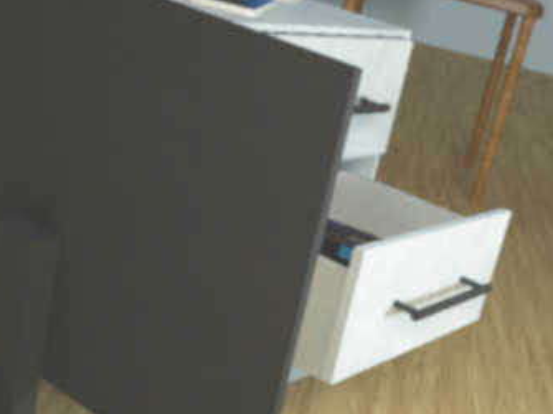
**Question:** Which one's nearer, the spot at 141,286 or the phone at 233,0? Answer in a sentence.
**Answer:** Measured from the camera, the closer of the spot at 141,286 and the phone at 233,0 is the spot at 141,286.

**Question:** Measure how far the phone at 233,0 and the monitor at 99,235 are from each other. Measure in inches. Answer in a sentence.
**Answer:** The segment joining the phone at 233,0 and the monitor at 99,235 has a length of 13.8 inches.

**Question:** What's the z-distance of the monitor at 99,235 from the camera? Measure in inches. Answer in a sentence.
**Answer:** Seen from the camera, the monitor at 99,235 lies at a depth of 32.1 inches.

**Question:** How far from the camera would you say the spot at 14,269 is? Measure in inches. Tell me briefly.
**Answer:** The scene depth at the spot at 14,269 is 33.5 inches.

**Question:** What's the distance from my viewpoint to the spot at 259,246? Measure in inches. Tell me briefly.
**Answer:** The scene depth at the spot at 259,246 is 27.8 inches.

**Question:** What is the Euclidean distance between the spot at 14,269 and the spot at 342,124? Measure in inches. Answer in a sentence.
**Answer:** Measured in 3D, the distance from the spot at 14,269 to the spot at 342,124 is 13.4 inches.

